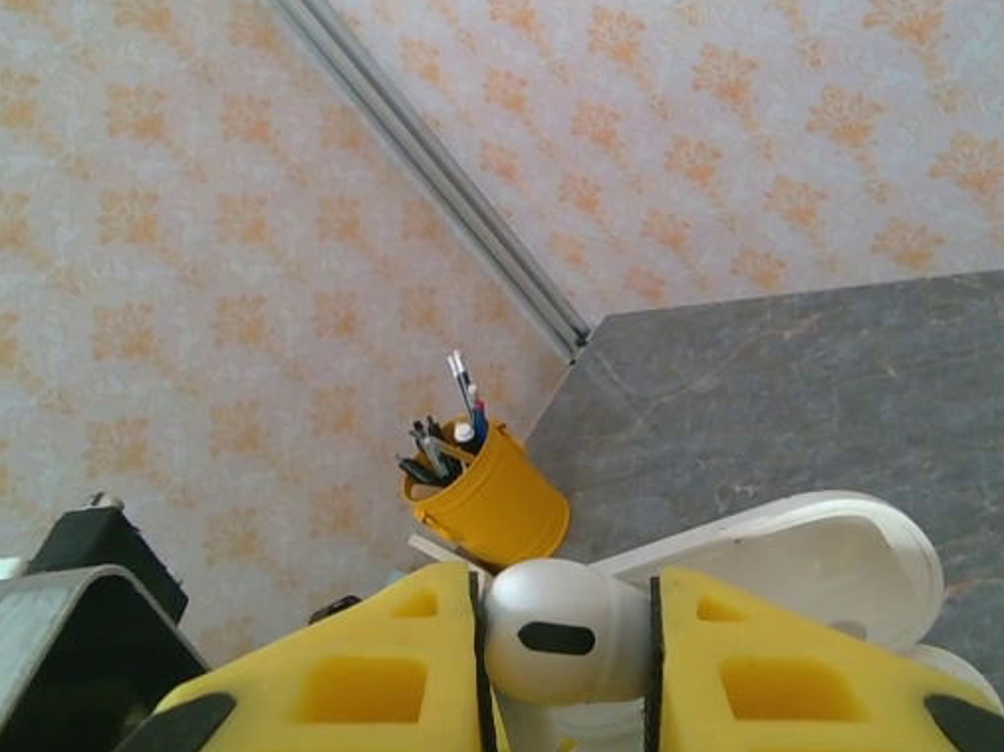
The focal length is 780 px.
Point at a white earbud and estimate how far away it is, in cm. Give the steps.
Location: (550, 614)
Endpoints: (565, 560), (565, 705)
Size in the image = 705 - 560 = 145 px
Actual size: about 1.5 cm
Distance from the camera = focal length * actual size / size in the image = 780 * 1.5 / 145 = 8.1 cm
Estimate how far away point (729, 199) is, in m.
0.682
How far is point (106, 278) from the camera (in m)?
0.631
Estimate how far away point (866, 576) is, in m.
0.098
